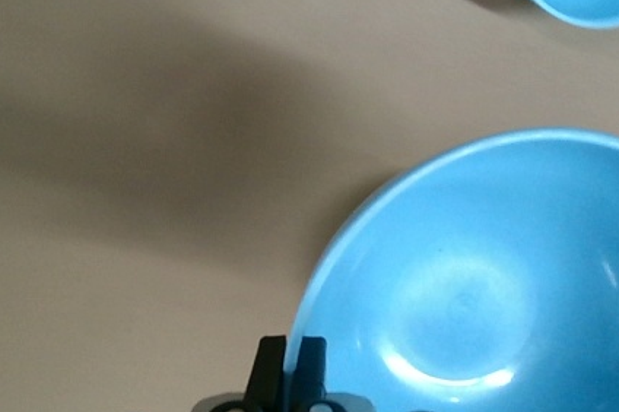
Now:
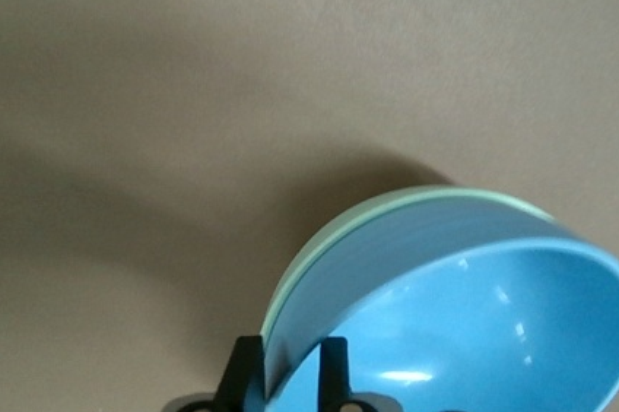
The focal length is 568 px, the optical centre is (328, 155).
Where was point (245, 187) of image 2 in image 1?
[331, 211]
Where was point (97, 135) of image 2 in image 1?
[240, 200]
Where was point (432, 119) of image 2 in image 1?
[439, 148]
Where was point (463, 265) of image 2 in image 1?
[471, 233]
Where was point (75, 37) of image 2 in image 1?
[220, 148]
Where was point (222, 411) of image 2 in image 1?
on the gripper
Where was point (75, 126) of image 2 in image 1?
[227, 198]
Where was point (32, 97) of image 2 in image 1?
[200, 187]
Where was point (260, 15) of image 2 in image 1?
[326, 111]
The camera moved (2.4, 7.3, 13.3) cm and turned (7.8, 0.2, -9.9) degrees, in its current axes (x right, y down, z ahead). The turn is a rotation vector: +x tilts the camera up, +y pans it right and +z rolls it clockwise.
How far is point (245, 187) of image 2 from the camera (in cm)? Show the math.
Same point in image 1: (331, 211)
Lens distortion: small
Without the rotation = (331, 211) rotated by (-7.8, -0.2, 9.9) degrees = (312, 290)
Shift in y = 290 - 187 = 103 px
Pixels from centre = 290 - 155 = 135 px
Depth = (focal length · move down - pixels from centre · move ahead) / shift = (568 · 7.3 - 135 · 13.3) / 103 = (4146.4 - 1795.5) / 103 = 2350.9 / 103 = 22.8 cm
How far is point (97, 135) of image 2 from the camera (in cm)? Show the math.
Same point in image 1: (240, 200)
Lens distortion: small
Without the rotation = (240, 200) rotated by (-7.8, -0.2, 9.9) degrees = (223, 262)
Shift in y = 262 - 135 = 127 px
Pixels from centre = 262 - 155 = 107 px
Depth = (focal length · move down - pixels from centre · move ahead) / shift = (568 · 7.3 - 107 · 13.3) / 127 = (4146.4 - 1423.1) / 127 = 2723.3 / 127 = 21.4 cm
